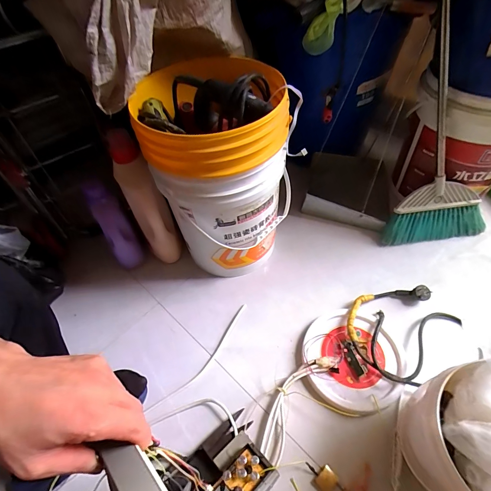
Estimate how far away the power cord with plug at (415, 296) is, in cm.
70.9
